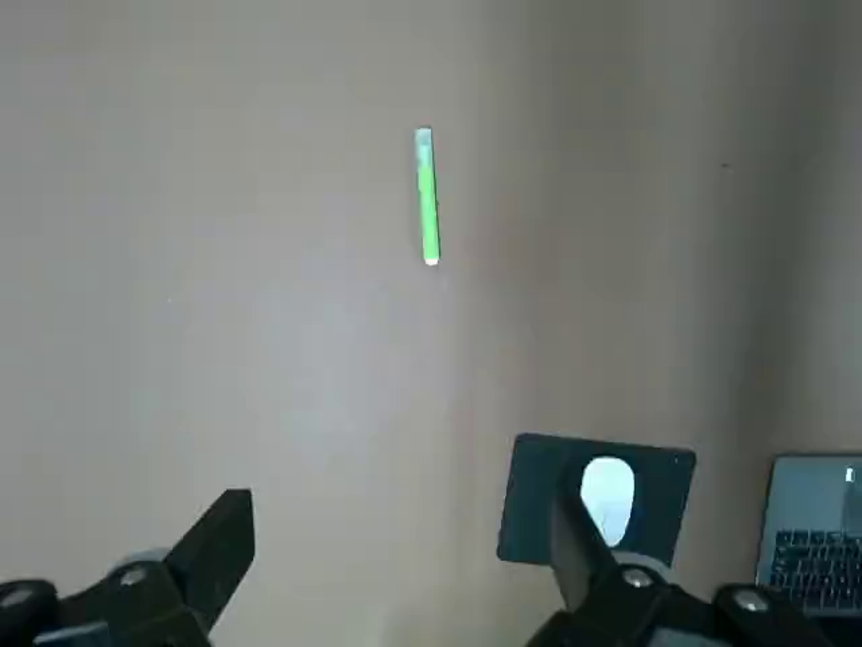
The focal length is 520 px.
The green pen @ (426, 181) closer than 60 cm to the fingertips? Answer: Yes.
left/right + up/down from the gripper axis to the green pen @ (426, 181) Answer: 0.5 cm to the left, then 15.2 cm up.
